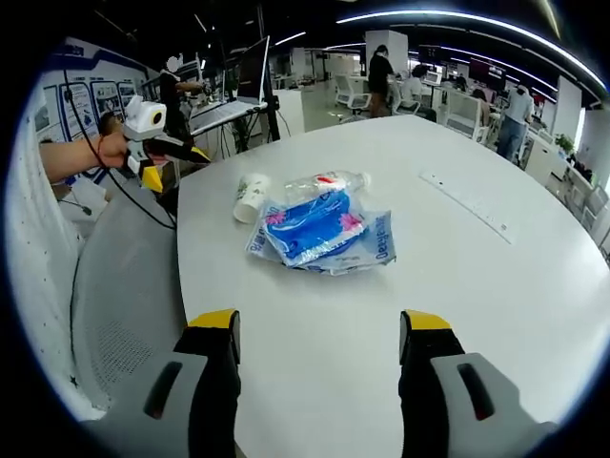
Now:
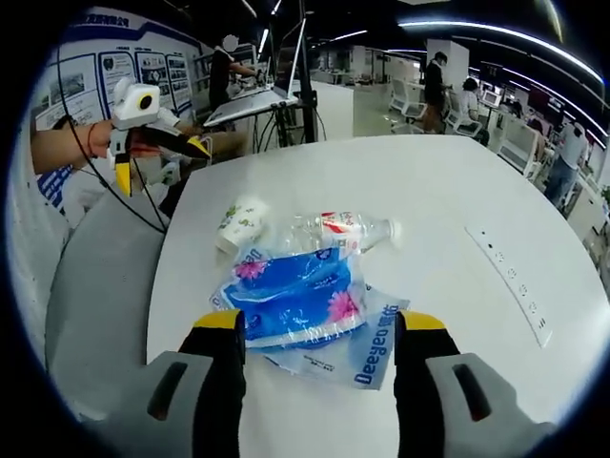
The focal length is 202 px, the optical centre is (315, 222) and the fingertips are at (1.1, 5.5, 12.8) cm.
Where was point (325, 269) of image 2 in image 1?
[331, 199]
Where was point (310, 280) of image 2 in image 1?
[324, 206]
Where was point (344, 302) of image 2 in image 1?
[349, 219]
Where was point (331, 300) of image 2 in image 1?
[340, 218]
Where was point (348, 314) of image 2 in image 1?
[354, 225]
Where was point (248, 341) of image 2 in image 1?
[290, 260]
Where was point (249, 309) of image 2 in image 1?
[287, 237]
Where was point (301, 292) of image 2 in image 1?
[320, 216]
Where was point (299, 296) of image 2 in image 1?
[319, 219]
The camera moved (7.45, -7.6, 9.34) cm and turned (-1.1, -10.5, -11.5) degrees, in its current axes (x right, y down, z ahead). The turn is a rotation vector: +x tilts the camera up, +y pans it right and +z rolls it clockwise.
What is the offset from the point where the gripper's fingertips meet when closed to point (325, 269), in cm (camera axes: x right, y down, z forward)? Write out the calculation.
Match in image 1: (331, 199)
Lens distortion: small
Without the rotation = (331, 199) rotated by (1.1, 10.5, 11.5) degrees = (374, 202)
Parallax in y = 202 - 269 = -67 px
Pixels from centre = 202 - 222 = -20 px
Depth = (focal length · move down - pixels from centre · move ahead) / parallax = (202 · (-7.6) - (-20) · 9.34) / (-67) = (-1535.2 - (-186.8)) / (-67) = -1348.4 / (-67) = 20.1 cm
Right of the camera = (x - centre x) · depth / focal length = (325 - 315) · 20.1 / 202 = 1.0 cm
Down from the camera = (y - centre y) · depth / focal length = (269 - 222) · 20.1 / 202 = 4.7 cm
Offset = (right, down, depth) - fingertips = (1.0, 4.7, 20.1) - (1.1, 5.5, 12.8) = (-0.1, -0.8, 7.3) cm
If I closed now, would that point be between the fingertips? no
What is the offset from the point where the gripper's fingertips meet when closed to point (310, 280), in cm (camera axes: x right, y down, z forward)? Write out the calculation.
Match in image 1: (324, 206)
Lens distortion: small
Without the rotation = (324, 206) rotated by (1.1, 10.5, 11.5) degrees = (365, 208)
Parallax in y = 208 - 280 = -72 px
Pixels from centre = 208 - 222 = -14 px
Depth = (focal length · move down - pixels from centre · move ahead) / parallax = (202 · (-7.6) - (-14) · 9.34) / (-72) = (-1535.2 - (-130.76)) / (-72) = -1404.44 / (-72) = 19.5 cm
Right of the camera ≈ -0.5 cm
Down from the camera ≈ 5.8 cm
Offset = (right, down, depth) - fingertips = (-0.5, 5.8, 19.5) - (1.1, 5.5, 12.8) = (-1.6, 0.3, 6.7) cm
If I closed now, would that point be between the fingertips? no
